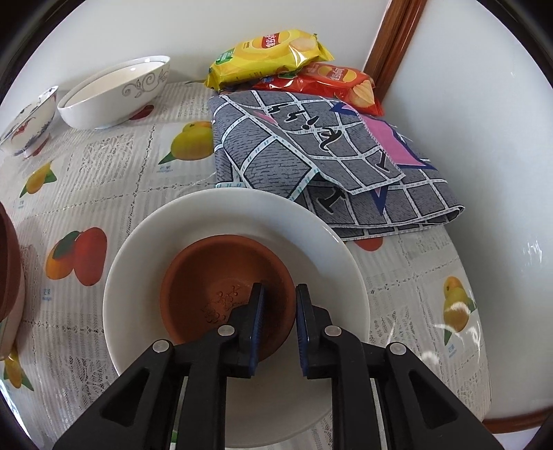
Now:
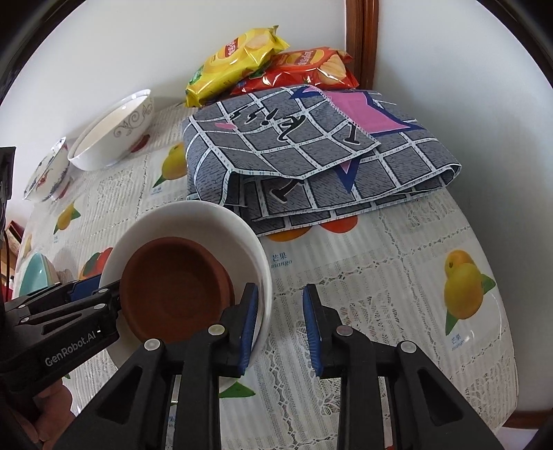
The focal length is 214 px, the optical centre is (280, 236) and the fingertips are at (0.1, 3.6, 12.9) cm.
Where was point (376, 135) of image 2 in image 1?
[401, 167]
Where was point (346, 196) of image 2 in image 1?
[379, 218]
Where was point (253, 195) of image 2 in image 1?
[302, 200]
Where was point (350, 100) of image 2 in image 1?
[379, 128]
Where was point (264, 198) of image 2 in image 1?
[312, 205]
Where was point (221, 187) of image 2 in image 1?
[294, 185]
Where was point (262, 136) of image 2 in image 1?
[305, 140]
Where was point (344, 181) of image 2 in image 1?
[377, 203]
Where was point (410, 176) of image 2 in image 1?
[429, 210]
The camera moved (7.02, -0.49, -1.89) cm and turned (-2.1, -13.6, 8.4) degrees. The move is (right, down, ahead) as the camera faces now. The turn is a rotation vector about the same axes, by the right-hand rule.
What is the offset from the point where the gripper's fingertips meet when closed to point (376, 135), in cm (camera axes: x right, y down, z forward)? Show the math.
In image 1: (401, 167)
Lens distortion: too large to triangulate
Estimated depth ≈ 18.5 cm
Right of the camera ≈ 9.8 cm
Down from the camera ≈ -10.3 cm
Offset = (right, down, depth) - fingertips = (9.8, -10.3, 18.5) - (0.1, 3.6, 12.9) = (9.7, -13.9, 5.6) cm
Is that point where the fingertips would close? no
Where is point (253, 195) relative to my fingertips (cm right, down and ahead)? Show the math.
In image 1: (302, 200)
Lens distortion: small
Corrected for the turn = (302, 200) rotated by (2.1, 13.6, -8.4) degrees = (349, 183)
Shift in x = 349 - 253 = 96 px
Pixels from centre = 349 - 280 = 69 px
Depth = (focal length × move right - pixels from centre × move ahead) / shift = (214 × 7.02 - 69 × (-1.89)) / 96 = (1502.28 - (-130.41)) / 96 = 1632.69 / 96 = 17.0 cm
Right of the camera = (x - centre x) × depth / focal length = (253 - 280) × 17.0 / 214 = -2.1 cm
Down from the camera = (y - centre y) × depth / focal length = (195 - 236) × 17.0 / 214 = -3.3 cm
Offset = (right, down, depth) - fingertips = (-2.1, -3.3, 17.0) - (0.1, 3.6, 12.9) = (-2.2, -6.9, 4.1) cm
Is that point where the fingertips would close? no
